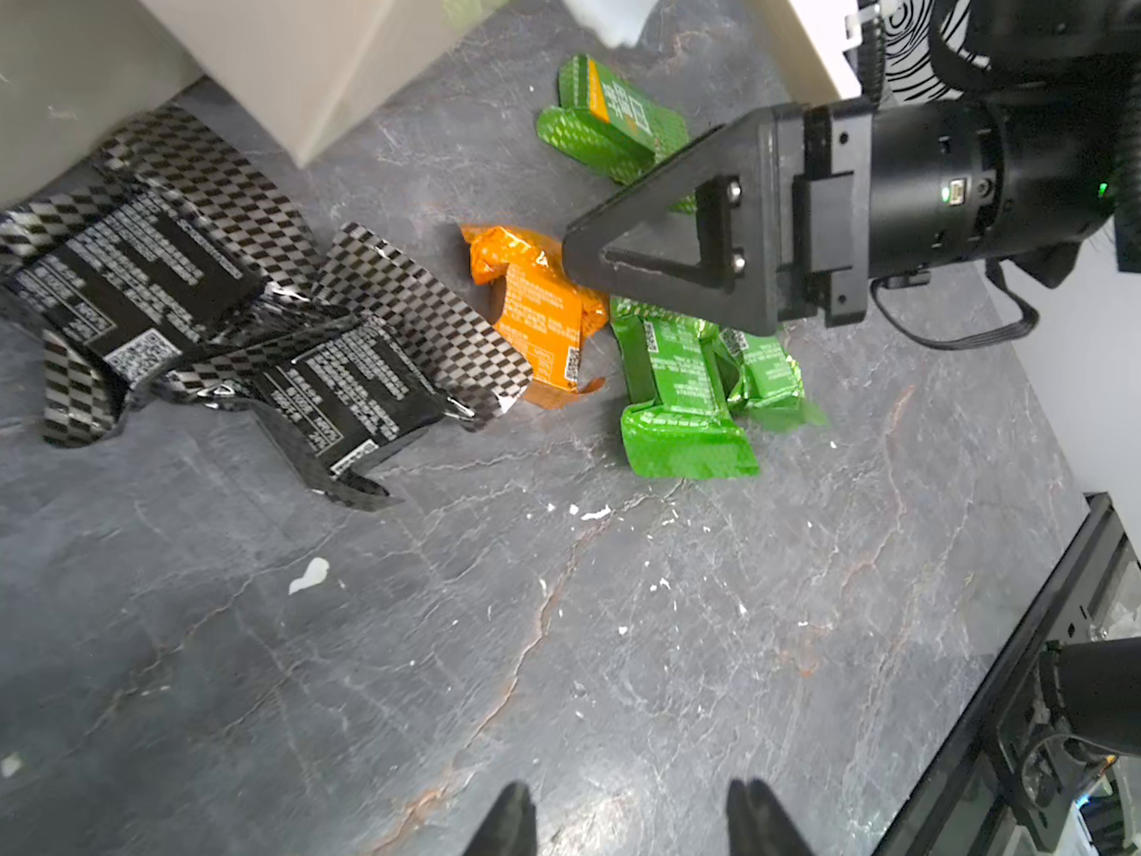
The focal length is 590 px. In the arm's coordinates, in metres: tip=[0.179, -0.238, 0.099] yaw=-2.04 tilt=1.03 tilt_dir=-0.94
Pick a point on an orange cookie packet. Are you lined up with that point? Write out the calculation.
Orange cookie packet: at (552, 317)
Where the gripper would land, going straight down: (429, 779)
Gap right in the image ≈ 0.021 m
Gap up in the image ≈ 0.145 m
Image right, in the arm's axes = (cos(yaw), sin(yaw)) = (cos(-2.04), sin(-2.04)) = (-0.452, -0.892)
Image up, in the arm's axes = (-sin(yaw), cos(yaw)) = (0.892, -0.452)
Move = gap right × image right + gap up × image up = 0.021 × (-0.452, -0.892) + 0.145 × (0.892, -0.452) = (0.120, -0.084) m
New position = tip + move = (0.179, -0.238) + (0.120, -0.084) = (0.299, -0.322) m
Distance to move = √(0.120² + (-0.084)²) = 0.146 m
Lined up (within 0.02 m)? 0.146 ≥ 0.02, so no
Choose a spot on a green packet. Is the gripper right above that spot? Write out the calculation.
Green packet: at (680, 431)
Where the gripper would land, going straight down: (429, 779)
Gap right in the image ≈ 0.083 m
Gap up in the image ≈ 0.118 m
Image right, in the arm's axes = (cos(yaw), sin(yaw)) = (cos(-2.04), sin(-2.04)) = (-0.452, -0.892)
Image up, in the arm's axes = (-sin(yaw), cos(yaw)) = (0.892, -0.452)
Move = gap right × image right + gap up × image up = 0.083 × (-0.452, -0.892) + 0.118 × (0.892, -0.452) = (0.068, -0.127) m
New position = tip + move = (0.179, -0.238) + (0.068, -0.127) = (0.247, -0.365) m
Distance to move = √(0.068² + (-0.127)²) = 0.144 m
Lined up (within 0.02 m)? 0.144 ≥ 0.02, so no
